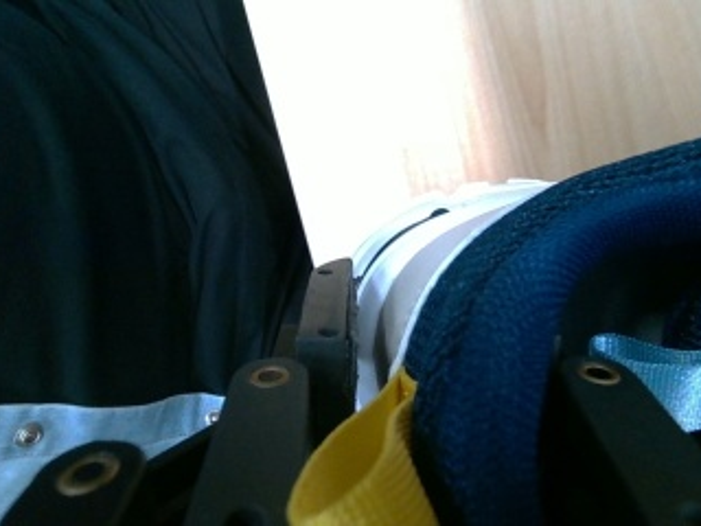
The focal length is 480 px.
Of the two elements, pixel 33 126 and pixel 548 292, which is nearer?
pixel 548 292

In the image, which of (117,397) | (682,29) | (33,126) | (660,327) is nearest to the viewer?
(660,327)

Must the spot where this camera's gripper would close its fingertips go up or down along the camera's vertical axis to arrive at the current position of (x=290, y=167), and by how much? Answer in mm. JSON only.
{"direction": "up", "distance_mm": 54}

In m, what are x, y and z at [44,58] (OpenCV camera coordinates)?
(-0.155, -0.104, 0.245)

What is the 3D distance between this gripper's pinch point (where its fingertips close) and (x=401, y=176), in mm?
128

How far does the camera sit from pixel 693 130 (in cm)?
20.8

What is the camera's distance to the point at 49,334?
22.3 centimetres

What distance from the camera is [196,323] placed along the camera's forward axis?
11.27 inches

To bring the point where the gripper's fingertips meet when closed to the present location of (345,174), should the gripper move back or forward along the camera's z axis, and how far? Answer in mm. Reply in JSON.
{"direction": "forward", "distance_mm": 123}

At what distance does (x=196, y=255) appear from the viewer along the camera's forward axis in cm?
28.1

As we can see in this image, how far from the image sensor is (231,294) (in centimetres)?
29.1

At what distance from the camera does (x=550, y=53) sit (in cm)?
21.6

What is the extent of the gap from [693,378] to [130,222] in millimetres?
252

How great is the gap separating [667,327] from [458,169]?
136mm

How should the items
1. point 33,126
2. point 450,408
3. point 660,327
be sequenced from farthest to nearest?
point 33,126 → point 660,327 → point 450,408

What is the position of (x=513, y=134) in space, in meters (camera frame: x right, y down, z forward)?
(0.077, -0.060, 0.221)

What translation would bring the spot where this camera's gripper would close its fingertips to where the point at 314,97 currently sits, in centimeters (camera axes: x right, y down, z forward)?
(-3.0, -8.8, 12.3)

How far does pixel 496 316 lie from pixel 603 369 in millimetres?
19

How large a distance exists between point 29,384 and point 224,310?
4.09 inches

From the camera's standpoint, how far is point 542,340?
0.071 m

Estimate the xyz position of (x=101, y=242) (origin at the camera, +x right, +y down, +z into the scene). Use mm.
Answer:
(-126, -11, 244)

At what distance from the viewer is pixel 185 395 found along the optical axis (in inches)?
11.12

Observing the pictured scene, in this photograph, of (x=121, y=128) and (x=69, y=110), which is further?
(x=121, y=128)

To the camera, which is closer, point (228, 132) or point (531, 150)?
point (531, 150)

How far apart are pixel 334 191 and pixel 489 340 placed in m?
0.175

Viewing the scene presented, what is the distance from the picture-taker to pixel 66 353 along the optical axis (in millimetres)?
229

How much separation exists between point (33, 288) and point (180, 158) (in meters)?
0.103
